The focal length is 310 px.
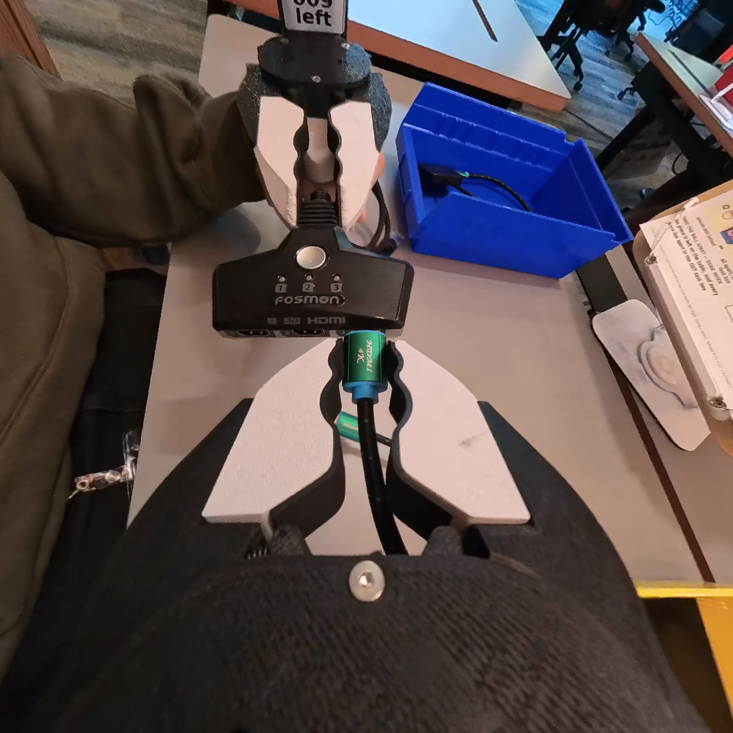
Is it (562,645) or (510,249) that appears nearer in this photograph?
(562,645)

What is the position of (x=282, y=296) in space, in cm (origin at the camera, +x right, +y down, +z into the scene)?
(-3.9, -3.2, 14.1)

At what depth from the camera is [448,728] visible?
0.037 metres

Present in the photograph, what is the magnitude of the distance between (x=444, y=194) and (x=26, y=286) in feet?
1.653

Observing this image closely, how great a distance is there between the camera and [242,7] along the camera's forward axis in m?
0.515

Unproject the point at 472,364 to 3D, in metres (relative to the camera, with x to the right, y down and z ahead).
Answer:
(0.132, -0.003, 0.380)

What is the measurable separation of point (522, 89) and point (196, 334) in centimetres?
84.6

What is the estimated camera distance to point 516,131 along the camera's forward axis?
1.540 feet

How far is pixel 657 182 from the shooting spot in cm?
253.8

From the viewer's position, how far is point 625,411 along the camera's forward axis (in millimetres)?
427

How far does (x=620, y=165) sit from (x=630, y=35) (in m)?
4.082

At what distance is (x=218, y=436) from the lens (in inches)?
3.21

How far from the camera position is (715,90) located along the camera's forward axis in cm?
145.7

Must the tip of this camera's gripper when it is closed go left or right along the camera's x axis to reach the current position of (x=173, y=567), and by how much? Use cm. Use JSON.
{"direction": "left", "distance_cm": 3.5}

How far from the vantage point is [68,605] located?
218 mm

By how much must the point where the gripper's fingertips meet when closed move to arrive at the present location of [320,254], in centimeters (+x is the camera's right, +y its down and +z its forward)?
(-2.2, -4.6, 0.3)

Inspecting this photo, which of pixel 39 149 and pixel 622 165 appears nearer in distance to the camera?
pixel 39 149

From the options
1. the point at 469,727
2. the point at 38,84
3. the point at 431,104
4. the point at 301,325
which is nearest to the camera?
the point at 469,727

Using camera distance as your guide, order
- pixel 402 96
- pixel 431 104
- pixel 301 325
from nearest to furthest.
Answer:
1. pixel 301 325
2. pixel 431 104
3. pixel 402 96

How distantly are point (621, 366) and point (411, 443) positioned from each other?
0.525 metres

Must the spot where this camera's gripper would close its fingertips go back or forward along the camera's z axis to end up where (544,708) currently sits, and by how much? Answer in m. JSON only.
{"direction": "back", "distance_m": 0.106}

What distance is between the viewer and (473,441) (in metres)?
0.081

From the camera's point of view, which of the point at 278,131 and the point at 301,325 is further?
the point at 278,131

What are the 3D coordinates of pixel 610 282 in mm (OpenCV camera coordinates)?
(430, -148, 542)

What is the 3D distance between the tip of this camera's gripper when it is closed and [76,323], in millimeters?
251

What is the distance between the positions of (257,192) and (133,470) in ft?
0.904

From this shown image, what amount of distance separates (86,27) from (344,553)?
2.431m
